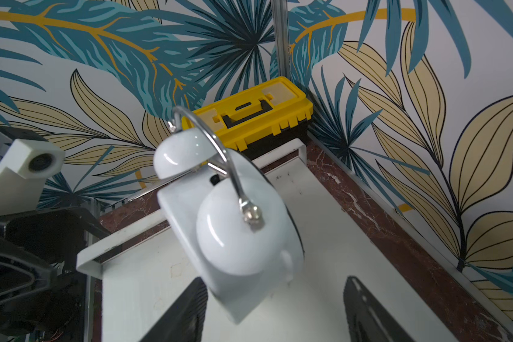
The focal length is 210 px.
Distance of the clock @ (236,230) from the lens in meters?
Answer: Maybe 0.083 m.
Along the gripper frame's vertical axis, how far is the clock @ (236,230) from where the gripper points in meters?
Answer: 0.030 m up relative to the gripper axis.
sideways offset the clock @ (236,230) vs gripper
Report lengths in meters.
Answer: Something like 0.016 m to the left.
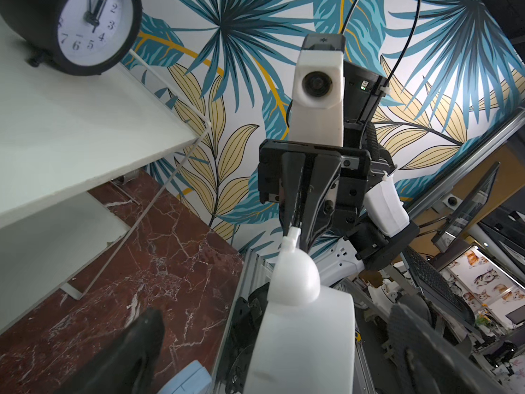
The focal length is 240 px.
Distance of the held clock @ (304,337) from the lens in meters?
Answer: Maybe 0.101 m.
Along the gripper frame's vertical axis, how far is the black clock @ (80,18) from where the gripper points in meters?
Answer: 0.110 m up relative to the gripper axis.
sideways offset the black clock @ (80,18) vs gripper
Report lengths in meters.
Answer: Something like 0.148 m to the left.
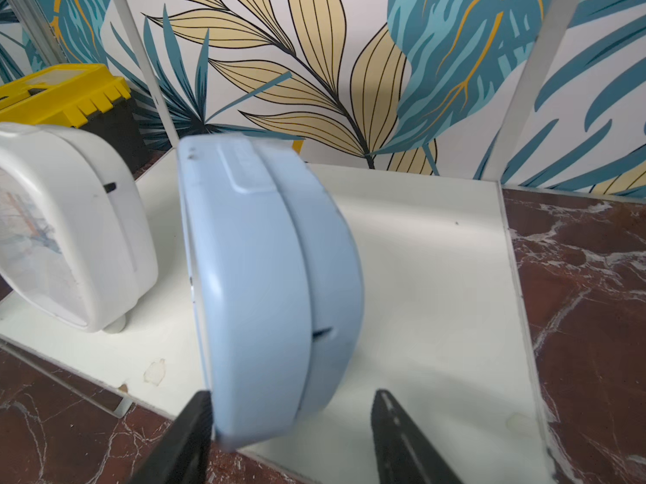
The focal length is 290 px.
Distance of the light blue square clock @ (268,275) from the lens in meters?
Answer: Maybe 0.069 m.
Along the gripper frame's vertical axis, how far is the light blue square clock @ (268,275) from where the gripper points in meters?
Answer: 0.050 m up relative to the gripper axis.
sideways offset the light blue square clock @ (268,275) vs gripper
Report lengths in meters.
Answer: Something like 0.006 m to the left.
